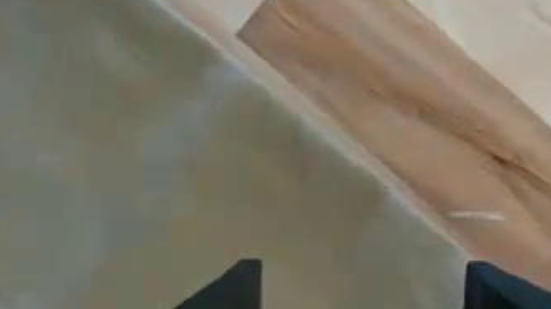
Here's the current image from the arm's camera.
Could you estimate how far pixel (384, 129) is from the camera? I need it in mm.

184 mm

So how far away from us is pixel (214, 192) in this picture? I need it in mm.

191 mm

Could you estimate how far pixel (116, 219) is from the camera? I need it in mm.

194 mm

